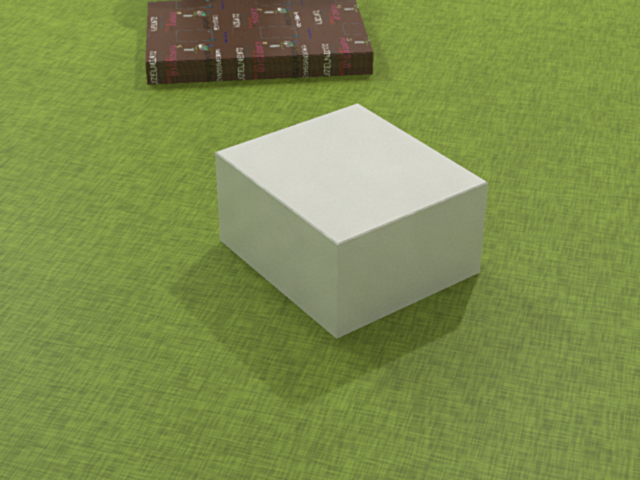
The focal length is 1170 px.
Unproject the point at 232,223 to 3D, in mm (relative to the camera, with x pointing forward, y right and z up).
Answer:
(735, -55, 10)

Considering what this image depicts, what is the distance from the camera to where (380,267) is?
668mm

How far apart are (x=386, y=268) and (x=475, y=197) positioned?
7.1cm

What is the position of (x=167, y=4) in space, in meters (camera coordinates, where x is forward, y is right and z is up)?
(1.036, -0.136, 0.209)

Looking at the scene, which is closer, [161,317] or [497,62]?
[161,317]

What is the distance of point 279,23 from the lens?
1002 mm

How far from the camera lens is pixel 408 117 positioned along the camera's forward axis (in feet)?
2.96

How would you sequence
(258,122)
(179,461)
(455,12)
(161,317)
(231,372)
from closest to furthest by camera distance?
1. (179,461)
2. (231,372)
3. (161,317)
4. (258,122)
5. (455,12)

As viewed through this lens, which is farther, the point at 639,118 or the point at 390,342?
the point at 639,118

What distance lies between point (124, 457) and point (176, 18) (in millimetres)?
515

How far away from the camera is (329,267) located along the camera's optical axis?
0.65m

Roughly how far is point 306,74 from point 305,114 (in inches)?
2.57

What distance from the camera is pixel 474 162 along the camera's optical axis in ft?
2.77

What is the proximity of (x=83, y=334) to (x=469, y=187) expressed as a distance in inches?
9.51

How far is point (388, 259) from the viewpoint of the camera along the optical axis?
0.67m

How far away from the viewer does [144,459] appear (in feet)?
1.95

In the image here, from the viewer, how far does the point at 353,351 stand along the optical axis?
2.182 feet
